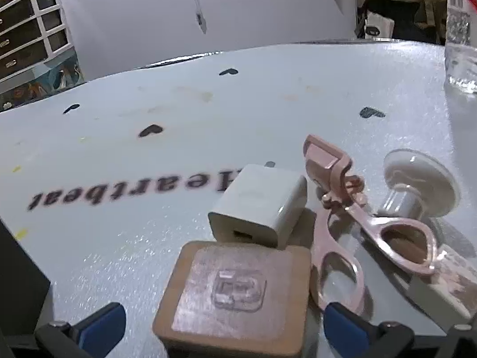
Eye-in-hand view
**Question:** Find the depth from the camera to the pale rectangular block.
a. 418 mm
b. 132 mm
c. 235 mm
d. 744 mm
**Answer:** b.

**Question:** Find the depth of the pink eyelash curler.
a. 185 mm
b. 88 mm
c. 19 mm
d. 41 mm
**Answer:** a.

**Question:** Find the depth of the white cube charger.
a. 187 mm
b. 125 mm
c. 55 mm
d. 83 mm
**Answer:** a.

